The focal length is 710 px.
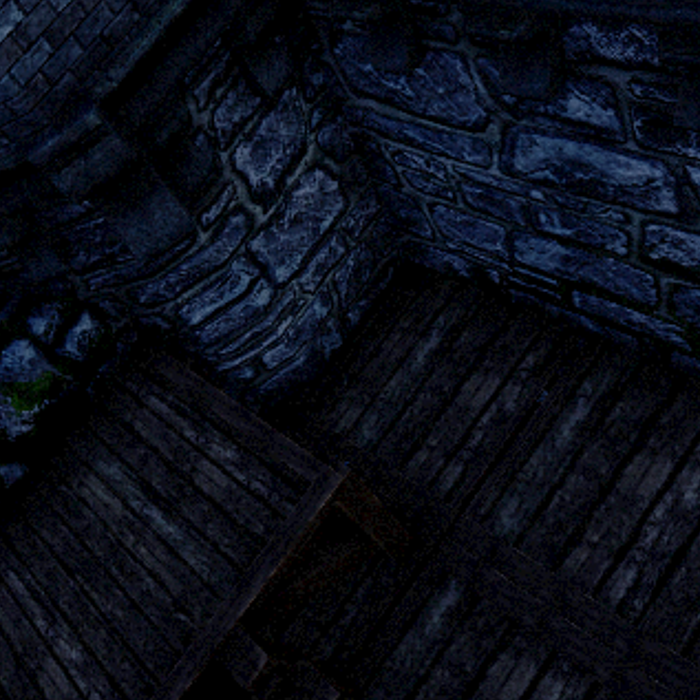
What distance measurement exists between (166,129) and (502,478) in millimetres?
4245

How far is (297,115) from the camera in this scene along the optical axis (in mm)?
5925

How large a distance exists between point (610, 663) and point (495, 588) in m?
0.92

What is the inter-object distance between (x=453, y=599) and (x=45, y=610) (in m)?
3.38

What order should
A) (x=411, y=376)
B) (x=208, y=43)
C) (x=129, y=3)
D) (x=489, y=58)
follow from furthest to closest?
(x=411, y=376), (x=489, y=58), (x=208, y=43), (x=129, y=3)

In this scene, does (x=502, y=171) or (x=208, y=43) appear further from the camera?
(x=502, y=171)

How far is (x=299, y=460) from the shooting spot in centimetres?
505

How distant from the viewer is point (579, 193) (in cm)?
541

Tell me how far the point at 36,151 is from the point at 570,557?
5.16 meters

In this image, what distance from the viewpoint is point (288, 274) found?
6.72 meters

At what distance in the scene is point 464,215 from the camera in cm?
660

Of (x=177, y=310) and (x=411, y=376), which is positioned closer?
(x=177, y=310)

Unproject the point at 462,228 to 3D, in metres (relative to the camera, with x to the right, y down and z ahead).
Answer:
(0.95, -1.13, 6.84)

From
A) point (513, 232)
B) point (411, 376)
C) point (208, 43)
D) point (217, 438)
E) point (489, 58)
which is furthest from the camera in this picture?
point (411, 376)

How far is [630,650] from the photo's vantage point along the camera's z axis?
5.84m

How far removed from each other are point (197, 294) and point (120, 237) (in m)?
1.38

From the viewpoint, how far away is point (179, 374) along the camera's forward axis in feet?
18.9

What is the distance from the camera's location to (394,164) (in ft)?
21.5

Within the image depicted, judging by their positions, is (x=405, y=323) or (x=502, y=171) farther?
(x=405, y=323)

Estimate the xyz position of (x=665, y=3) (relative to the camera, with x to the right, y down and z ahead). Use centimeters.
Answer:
(126, -145, 324)

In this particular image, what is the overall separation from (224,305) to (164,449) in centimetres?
151

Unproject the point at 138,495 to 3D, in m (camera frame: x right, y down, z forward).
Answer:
(-1.69, 1.14, 5.35)

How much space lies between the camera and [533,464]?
6724 mm
